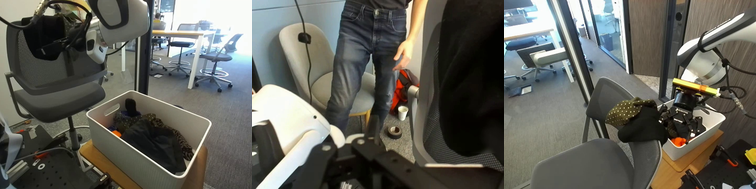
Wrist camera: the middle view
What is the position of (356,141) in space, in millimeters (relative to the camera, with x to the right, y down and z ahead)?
(-12, 28, 115)

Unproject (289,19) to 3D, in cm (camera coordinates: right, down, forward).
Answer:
(-49.6, -42.7, 114.4)

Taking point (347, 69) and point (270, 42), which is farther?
point (270, 42)

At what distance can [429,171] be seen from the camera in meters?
0.09

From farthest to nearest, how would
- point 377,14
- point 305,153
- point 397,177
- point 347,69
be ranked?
1. point 347,69
2. point 377,14
3. point 305,153
4. point 397,177

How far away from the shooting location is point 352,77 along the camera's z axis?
2.944 ft

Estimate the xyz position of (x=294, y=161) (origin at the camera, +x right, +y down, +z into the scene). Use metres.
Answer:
(-0.124, 0.100, 0.299)

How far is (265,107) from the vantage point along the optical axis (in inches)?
13.09

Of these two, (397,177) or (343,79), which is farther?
(343,79)

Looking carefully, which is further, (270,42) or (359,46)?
(270,42)

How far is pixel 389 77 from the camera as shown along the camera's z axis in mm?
963

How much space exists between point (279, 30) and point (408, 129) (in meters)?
1.15

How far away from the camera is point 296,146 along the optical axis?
0.30 metres

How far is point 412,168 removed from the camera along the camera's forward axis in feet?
0.28

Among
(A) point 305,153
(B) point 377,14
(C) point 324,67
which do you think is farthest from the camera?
(C) point 324,67

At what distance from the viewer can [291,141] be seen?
1.007ft

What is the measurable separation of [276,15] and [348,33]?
1.702ft

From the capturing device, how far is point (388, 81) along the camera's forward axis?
97.8 centimetres

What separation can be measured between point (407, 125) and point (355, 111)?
2.332 feet

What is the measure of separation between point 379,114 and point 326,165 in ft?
3.38

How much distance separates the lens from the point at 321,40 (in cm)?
122.0

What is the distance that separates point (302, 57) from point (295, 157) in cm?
92.7

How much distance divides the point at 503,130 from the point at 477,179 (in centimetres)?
6.2
